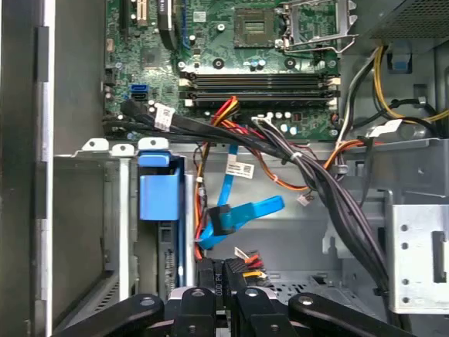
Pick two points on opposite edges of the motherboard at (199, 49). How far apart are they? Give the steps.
Actual size ~ 24.4 cm
Edge pixels: (105, 47), (339, 53)
Apparent size = sqrt((339 - 105)**2 + (53 - 47)**2) = 234 px
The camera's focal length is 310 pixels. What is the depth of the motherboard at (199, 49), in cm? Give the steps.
Depth = focal length * actual size / apparent size = 310 * 24.4 / 234 = 32.3 cm
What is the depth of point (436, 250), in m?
0.168
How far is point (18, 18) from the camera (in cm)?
16.5
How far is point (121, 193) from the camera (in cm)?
18.1
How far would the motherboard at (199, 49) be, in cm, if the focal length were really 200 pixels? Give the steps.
Depth = focal length * actual size / apparent size = 200 * 24.4 / 234 = 20.9 cm
